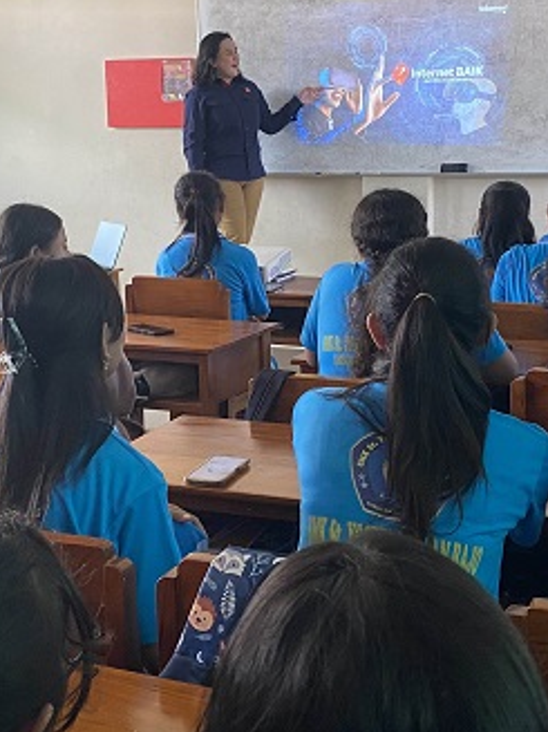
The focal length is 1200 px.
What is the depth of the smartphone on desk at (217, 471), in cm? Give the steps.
Opposite edges: (191, 471), (246, 471)
Real span ≈ 11.3 cm
Apparent span = 246 - 191 = 55 px
Distance = focal length · real span / apparent span = 1200 · 11.3 / 55 = 246.5 cm
